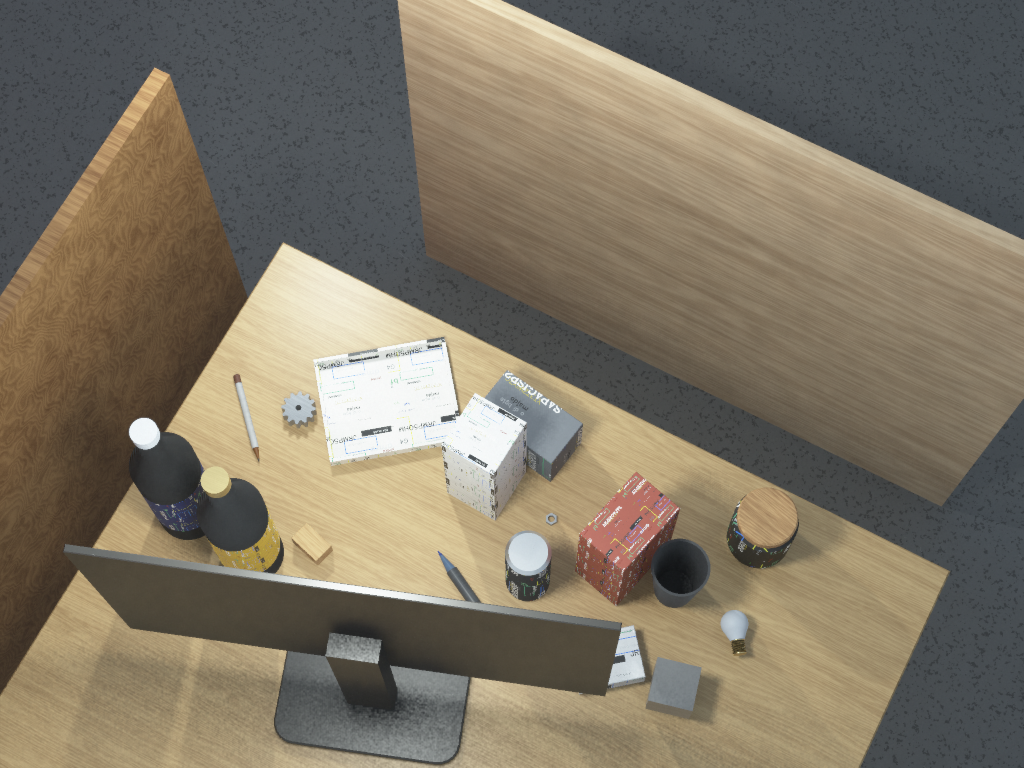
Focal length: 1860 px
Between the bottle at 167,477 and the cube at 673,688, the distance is two feet.
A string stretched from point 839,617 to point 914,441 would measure two feet.
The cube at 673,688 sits seven feet from the camera.
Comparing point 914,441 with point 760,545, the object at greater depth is point 914,441.
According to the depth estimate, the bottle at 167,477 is seven feet from the camera.
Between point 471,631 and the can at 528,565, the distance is one foot.
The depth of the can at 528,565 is seven feet.
